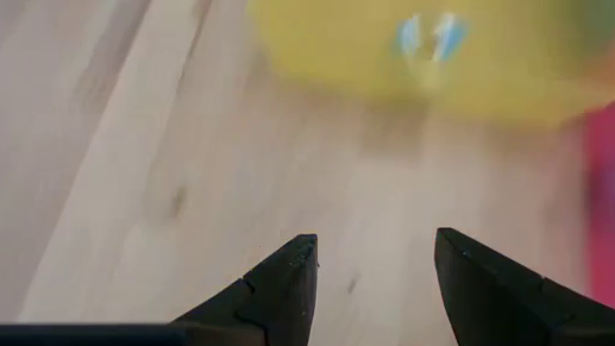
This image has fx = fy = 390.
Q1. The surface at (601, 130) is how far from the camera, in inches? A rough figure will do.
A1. 10 inches

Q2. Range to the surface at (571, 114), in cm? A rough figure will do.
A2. 25 centimeters

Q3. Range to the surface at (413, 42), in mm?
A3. 318 millimeters

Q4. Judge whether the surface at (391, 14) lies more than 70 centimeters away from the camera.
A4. no

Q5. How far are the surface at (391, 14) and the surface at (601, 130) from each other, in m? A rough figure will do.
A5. 0.19 meters

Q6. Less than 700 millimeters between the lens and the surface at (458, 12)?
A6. yes

